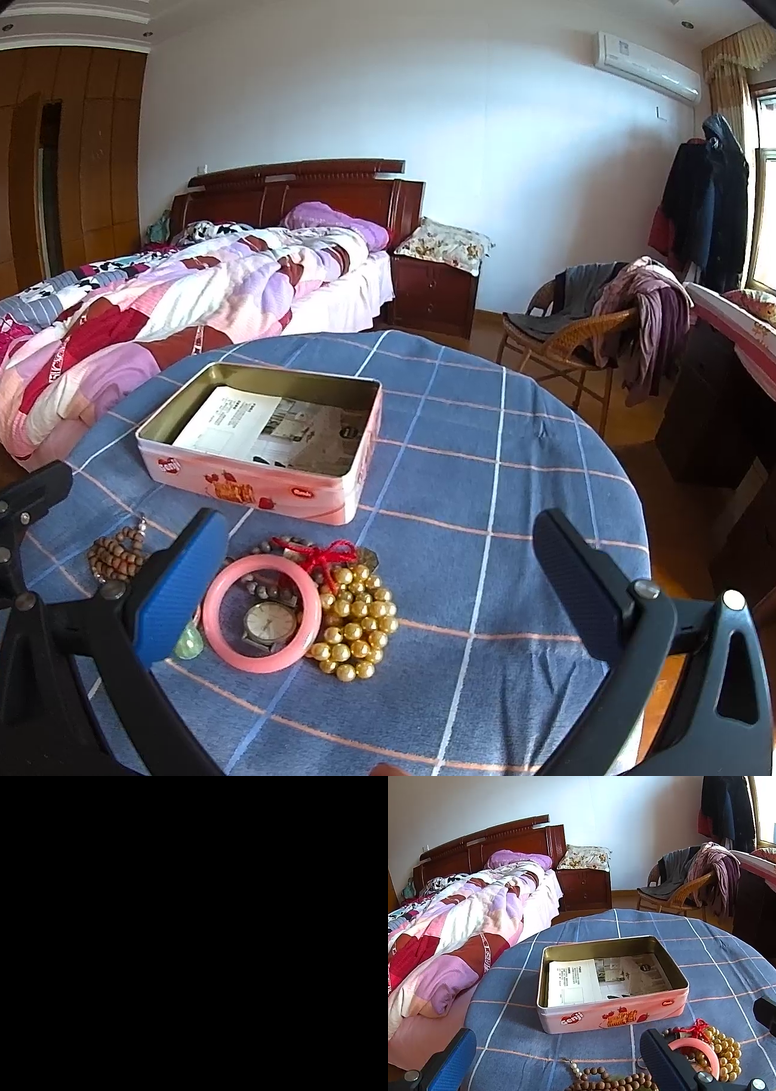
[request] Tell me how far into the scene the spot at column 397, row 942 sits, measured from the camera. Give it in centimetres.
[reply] 63
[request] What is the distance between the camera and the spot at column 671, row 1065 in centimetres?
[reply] 7
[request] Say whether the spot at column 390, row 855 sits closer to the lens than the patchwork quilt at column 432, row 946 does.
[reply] No.
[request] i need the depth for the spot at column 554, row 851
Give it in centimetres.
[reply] 213
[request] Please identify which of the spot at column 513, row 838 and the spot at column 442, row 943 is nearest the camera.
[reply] spot at column 442, row 943
